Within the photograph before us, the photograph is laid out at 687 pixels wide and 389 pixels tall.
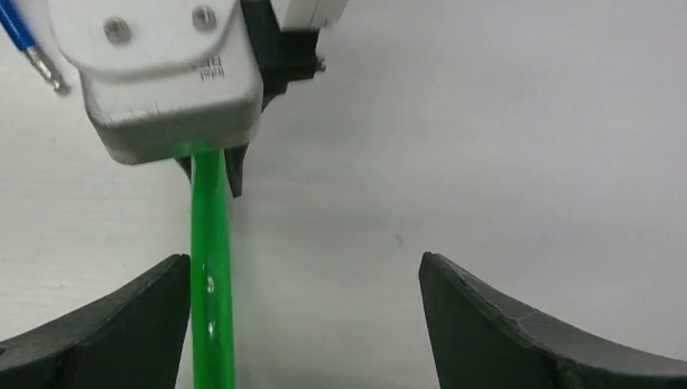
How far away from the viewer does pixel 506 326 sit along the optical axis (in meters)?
0.091

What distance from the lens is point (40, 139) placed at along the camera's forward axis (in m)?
0.309

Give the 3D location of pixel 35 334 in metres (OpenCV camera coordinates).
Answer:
(-0.055, 0.025, 0.082)

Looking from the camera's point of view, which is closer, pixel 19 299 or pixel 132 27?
pixel 132 27

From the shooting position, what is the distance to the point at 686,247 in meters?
0.449

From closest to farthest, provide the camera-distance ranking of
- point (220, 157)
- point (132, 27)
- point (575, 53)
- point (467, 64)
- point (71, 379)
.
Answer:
1. point (71, 379)
2. point (132, 27)
3. point (220, 157)
4. point (467, 64)
5. point (575, 53)

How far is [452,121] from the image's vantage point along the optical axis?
38.9 centimetres

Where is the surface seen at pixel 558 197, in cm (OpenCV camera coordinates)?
(17.8, 0.3, 41.4)

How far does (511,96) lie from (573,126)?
2.44 inches

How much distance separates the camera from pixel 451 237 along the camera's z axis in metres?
0.387

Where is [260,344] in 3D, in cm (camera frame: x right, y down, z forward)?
(-6.1, 10.9, 34.6)

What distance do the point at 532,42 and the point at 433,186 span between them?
0.148 m

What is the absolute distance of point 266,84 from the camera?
125 mm

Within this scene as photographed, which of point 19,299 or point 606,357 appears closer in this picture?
point 606,357

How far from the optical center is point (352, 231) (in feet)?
1.199

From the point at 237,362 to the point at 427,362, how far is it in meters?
0.148

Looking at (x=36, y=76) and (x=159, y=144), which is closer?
(x=159, y=144)

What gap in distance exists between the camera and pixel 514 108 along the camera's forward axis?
1.326 ft

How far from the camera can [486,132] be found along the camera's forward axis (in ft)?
1.302

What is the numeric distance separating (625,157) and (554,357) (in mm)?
419

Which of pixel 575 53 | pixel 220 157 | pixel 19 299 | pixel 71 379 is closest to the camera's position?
pixel 71 379

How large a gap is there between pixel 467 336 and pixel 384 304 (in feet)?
0.883

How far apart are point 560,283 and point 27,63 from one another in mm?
435
